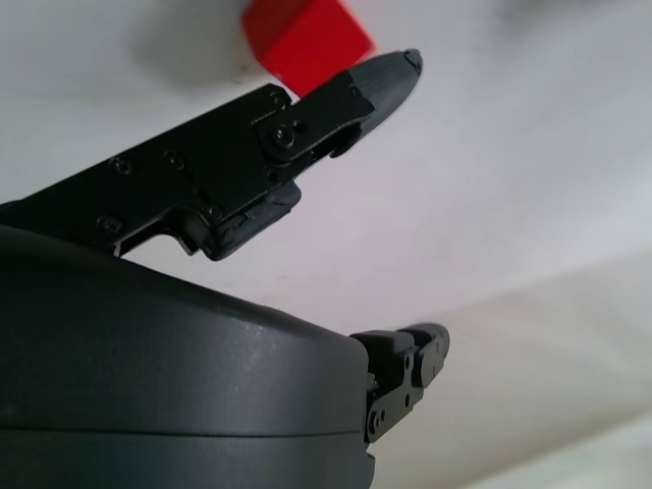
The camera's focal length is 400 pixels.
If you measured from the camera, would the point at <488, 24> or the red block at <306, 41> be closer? The red block at <306, 41>.
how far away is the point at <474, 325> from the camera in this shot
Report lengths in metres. 0.761 metres.
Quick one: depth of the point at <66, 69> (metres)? 0.219 metres.
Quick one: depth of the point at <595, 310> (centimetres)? 81.8 centimetres.
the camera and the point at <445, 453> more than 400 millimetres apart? Yes.
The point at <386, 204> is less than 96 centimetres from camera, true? Yes.
